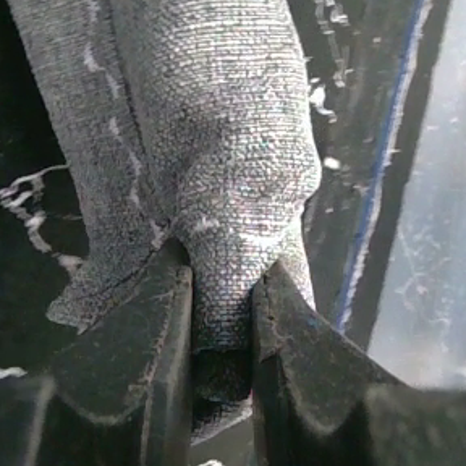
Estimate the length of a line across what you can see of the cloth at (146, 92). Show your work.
Actual span ≈ 6.0 cm
Opposite edges: (48, 112), (303, 63)
Span in pixels = √((303 − 48)² + (112 − 63)²) = 260 px
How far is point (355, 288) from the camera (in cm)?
39.4
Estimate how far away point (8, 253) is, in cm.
18.3
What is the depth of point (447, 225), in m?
0.55
